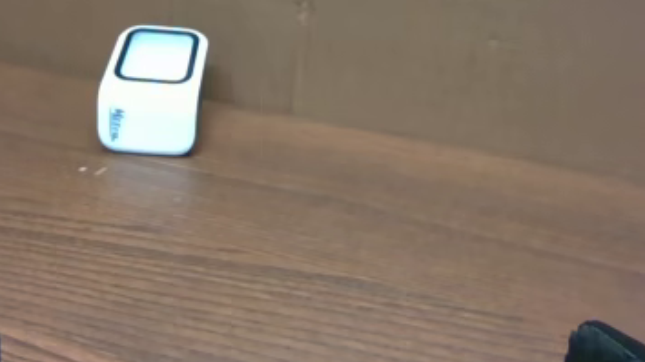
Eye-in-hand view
What depth would a depth sensor at the camera report for pixel column 124, row 6, in centimetres? 64.0 cm.
Find the distance between pixel column 472, row 120 and the camera. (in centimetres) 60.5 cm.
How long would a straight line from pixel column 316, row 22 to pixel column 450, row 59 be, in centimetres? 14.0 cm.
distance from camera to pixel column 316, row 22, in centimetres? 59.7 cm.
Distance of pixel column 124, row 6 relative to pixel column 230, row 95, in centimetres? 15.6 cm.
how far away is pixel column 450, row 59 from the camera in this shot
(in centimetres) 58.1 cm.
Relative to the camera, is pixel column 10, row 242 nearer than pixel column 230, row 95? Yes.
